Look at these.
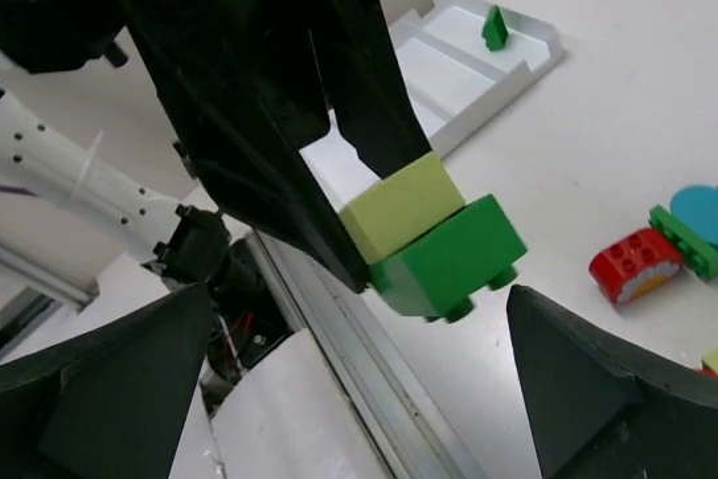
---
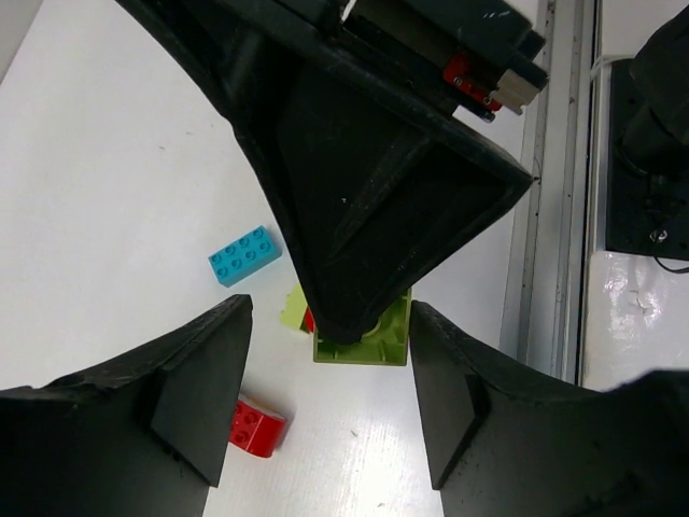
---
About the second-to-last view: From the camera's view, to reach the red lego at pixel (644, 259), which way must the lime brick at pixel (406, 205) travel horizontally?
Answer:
right
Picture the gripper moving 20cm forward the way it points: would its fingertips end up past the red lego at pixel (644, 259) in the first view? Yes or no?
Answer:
yes
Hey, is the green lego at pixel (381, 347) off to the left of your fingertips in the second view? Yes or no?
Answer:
no
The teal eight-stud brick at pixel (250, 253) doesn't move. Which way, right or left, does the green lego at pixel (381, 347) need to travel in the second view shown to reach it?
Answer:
left
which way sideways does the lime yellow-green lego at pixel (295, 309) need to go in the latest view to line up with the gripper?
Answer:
right
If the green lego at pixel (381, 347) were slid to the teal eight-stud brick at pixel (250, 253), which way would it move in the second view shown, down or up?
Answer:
up
